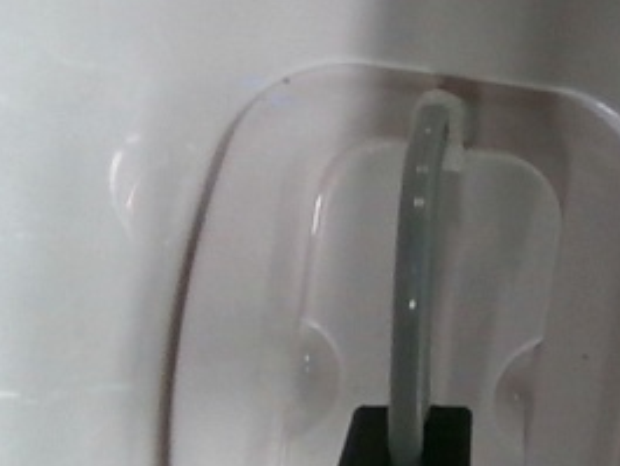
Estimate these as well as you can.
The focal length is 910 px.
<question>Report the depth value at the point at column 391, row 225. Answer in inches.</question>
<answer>Roughly 7.5 in.</answer>
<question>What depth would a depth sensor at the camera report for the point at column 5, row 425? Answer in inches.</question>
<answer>Looks like 7.6 in.</answer>
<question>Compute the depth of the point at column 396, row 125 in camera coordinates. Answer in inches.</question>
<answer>7.4 in from the camera.</answer>
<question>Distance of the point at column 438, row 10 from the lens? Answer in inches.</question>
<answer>7.2 in, roughly.</answer>
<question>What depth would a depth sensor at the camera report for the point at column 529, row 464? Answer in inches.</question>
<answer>Roughly 7.9 in.</answer>
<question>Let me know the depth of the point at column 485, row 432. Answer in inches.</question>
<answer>About 7.9 in from the camera.</answer>
